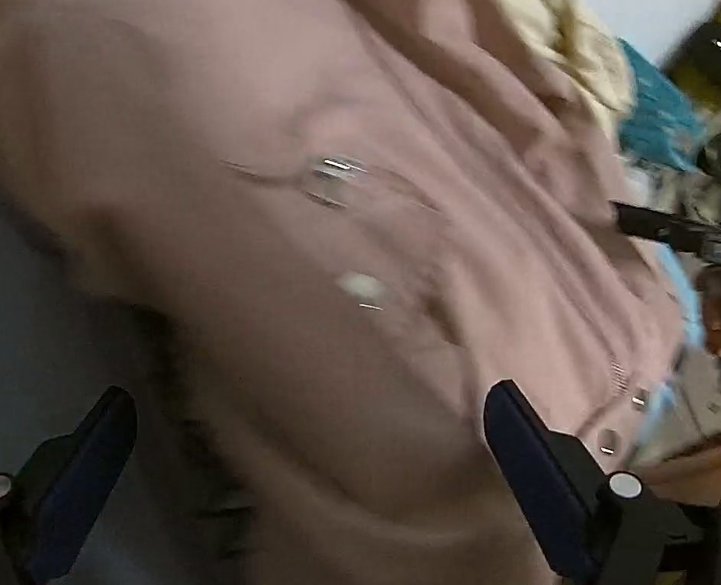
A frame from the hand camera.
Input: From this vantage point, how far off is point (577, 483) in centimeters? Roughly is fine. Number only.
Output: 7
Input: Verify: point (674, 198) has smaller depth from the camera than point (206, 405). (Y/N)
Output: N
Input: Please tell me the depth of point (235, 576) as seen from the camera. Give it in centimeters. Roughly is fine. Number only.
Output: 11
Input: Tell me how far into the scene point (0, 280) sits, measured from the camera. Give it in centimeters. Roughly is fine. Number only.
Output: 12
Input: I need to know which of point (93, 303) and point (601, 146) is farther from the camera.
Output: point (601, 146)
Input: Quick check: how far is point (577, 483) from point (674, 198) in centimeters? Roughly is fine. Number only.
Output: 138
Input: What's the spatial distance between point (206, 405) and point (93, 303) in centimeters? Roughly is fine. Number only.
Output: 5
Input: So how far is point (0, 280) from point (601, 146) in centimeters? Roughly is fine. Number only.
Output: 50
